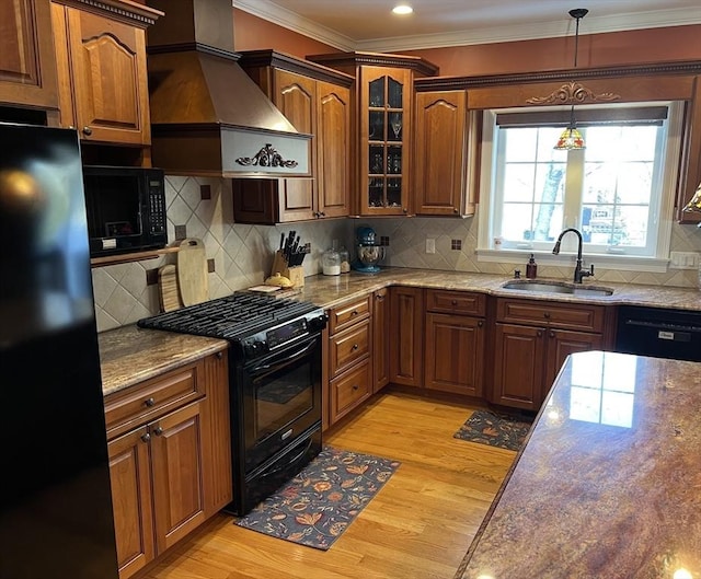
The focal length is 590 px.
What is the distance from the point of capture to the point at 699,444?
159 cm

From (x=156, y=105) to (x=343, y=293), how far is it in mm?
1548

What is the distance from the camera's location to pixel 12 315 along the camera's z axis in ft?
5.00

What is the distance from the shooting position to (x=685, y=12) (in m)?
3.68

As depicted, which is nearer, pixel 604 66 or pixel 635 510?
pixel 635 510

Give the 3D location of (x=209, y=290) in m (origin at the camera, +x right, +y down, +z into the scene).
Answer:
(-0.82, 0.01, 3.43)

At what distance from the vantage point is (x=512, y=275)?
14.5 ft

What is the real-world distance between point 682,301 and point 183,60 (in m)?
3.08

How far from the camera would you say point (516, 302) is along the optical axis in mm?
3826

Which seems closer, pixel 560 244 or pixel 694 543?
pixel 694 543

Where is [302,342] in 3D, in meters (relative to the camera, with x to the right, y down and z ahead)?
(-0.25, 0.27, 3.06)

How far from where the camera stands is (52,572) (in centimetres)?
174

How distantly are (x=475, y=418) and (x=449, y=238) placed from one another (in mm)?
1433

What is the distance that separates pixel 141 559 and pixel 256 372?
0.88 m

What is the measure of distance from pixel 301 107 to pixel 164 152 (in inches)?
46.3

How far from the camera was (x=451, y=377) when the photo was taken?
4145 millimetres

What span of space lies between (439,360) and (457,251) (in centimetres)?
94

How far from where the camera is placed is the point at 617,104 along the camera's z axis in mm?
3859

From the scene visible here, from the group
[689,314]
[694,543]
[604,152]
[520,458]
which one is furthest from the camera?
[604,152]

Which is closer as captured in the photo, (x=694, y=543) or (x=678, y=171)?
(x=694, y=543)

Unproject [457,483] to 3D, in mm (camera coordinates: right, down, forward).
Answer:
(563, 1023, 3119)

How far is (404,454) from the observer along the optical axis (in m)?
3.44

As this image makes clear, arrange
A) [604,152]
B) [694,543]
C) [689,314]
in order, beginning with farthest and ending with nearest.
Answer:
1. [604,152]
2. [689,314]
3. [694,543]
